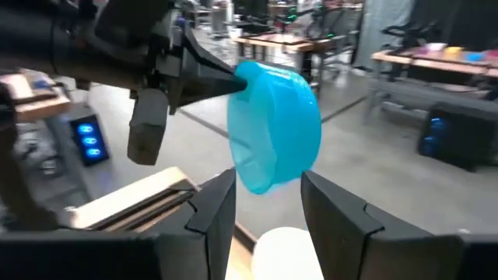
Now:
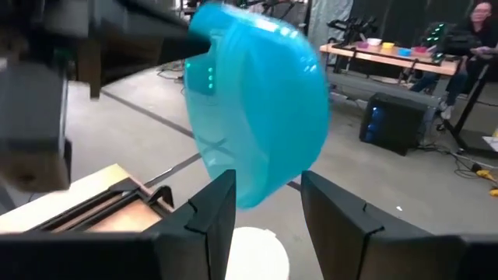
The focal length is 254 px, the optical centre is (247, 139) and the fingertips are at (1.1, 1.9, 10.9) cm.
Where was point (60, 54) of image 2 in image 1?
[163, 86]
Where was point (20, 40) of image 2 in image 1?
[143, 78]
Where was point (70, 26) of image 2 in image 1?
[170, 71]
